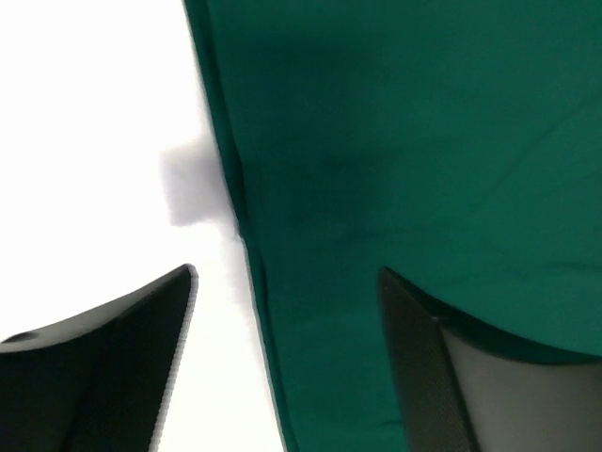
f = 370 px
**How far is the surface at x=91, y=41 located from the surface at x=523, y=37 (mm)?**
approx. 210 millimetres

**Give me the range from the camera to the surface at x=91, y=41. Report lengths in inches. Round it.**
approx. 6 inches

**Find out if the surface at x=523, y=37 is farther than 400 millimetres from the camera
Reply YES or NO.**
NO

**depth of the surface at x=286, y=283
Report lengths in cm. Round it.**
approx. 22 centimetres

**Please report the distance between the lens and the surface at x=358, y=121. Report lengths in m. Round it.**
approx. 0.19 metres

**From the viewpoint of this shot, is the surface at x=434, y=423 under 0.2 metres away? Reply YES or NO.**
YES

